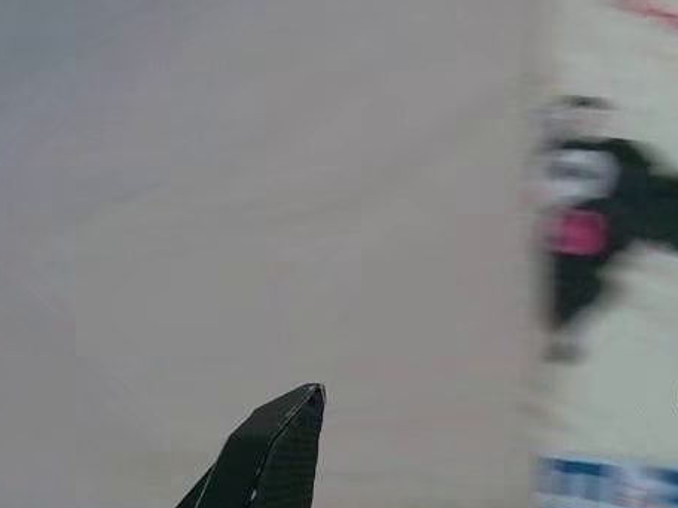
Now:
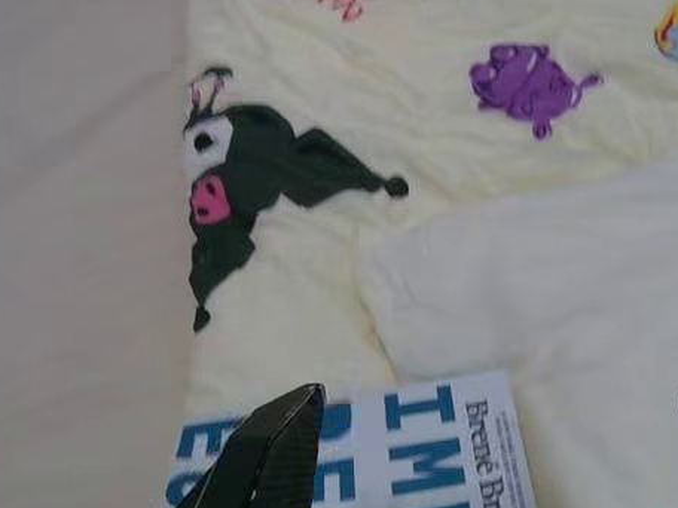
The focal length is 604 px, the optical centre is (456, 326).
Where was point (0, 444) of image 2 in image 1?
[354, 433]
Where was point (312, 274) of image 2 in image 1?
out of view
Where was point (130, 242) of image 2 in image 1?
[474, 258]
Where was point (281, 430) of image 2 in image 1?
on the gripper
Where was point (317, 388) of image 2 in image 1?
on the gripper
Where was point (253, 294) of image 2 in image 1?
[621, 340]
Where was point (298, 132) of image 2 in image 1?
[670, 175]
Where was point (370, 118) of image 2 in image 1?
out of view
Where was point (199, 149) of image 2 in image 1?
[563, 178]
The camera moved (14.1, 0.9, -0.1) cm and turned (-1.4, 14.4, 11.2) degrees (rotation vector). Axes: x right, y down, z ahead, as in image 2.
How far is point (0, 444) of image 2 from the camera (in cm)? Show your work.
Same point in image 1: (354, 433)
Lens distortion: small
Corrected for the turn = (354, 433) rotated by (1.4, -14.4, -11.2) degrees = (213, 460)
Shift in x = 213 − 0 = 213 px
Pixels from centre = 213 − 456 = -243 px
Depth = (focal length × move right − pixels from centre × move ahead) / shift = (604 × 14.1 − (-243) × (-0.1)) / 213 = (8516.4 − 24.3) / 213 = 8492.1 / 213 = 39.9 cm
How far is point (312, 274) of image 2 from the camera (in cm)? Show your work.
Same point in image 1: out of view, so can't triangulate
Depth ≈ 40.9 cm
